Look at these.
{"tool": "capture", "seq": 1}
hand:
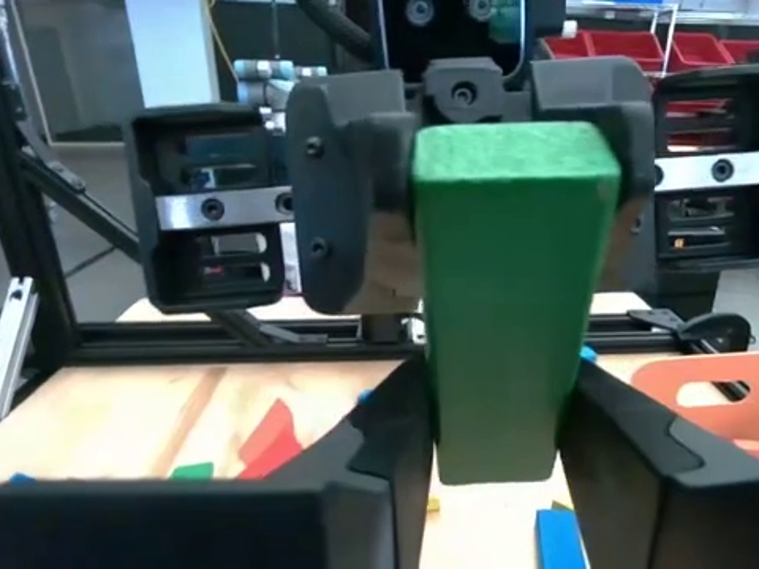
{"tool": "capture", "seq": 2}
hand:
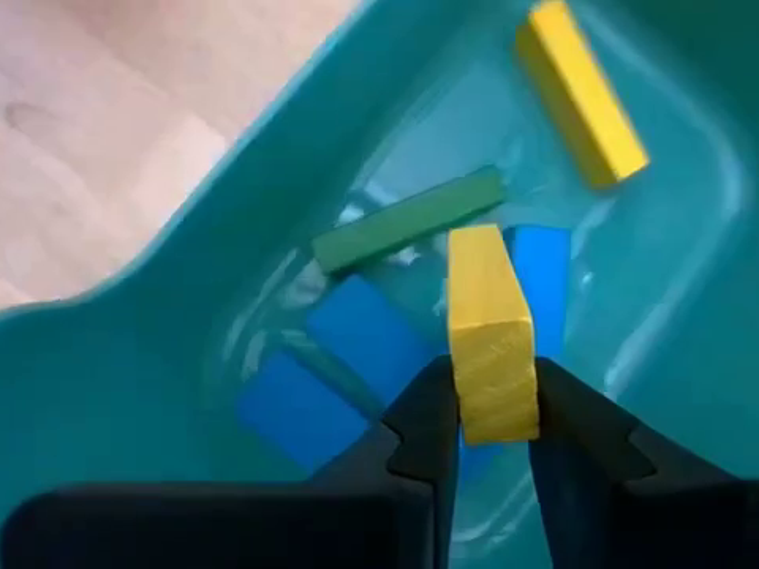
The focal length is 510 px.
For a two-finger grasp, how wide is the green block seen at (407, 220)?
1.6 cm wide.
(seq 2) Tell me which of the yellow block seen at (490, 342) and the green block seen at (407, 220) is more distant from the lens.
It's the green block.
